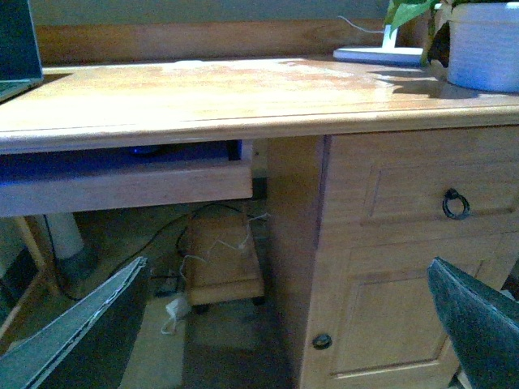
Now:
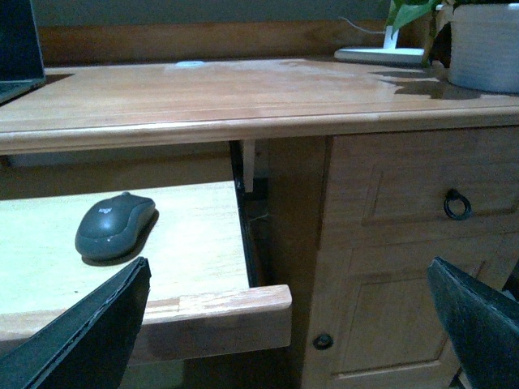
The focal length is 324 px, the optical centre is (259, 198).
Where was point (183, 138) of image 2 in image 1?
[181, 137]
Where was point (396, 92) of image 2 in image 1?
[394, 92]
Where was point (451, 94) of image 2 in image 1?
[449, 93]
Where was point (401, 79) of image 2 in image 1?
[400, 79]
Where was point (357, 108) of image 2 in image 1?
[355, 107]
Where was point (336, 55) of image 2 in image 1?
[335, 54]
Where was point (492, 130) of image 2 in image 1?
[491, 129]
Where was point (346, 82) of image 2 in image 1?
[345, 81]
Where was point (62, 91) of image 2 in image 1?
[60, 90]
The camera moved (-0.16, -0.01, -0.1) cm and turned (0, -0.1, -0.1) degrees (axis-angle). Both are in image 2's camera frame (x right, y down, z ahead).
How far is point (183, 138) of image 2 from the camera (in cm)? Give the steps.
In image 1: (181, 137)
Lens distortion: small
Corrected for the turn = (181, 137) rotated by (0, 0.1, 0.1) degrees = (182, 137)
Disparity in x = 182 − 183 = -1 px, too small to triangulate
Depth by eye ≈ 37.4 cm
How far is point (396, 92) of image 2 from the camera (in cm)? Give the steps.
In image 1: (394, 92)
Lens distortion: small
Corrected for the turn = (394, 92) rotated by (0, 0.1, 0.1) degrees = (395, 92)
Disparity in x = 395 − 396 = -1 px, too small to triangulate
Depth by eye ≈ 50.0 cm
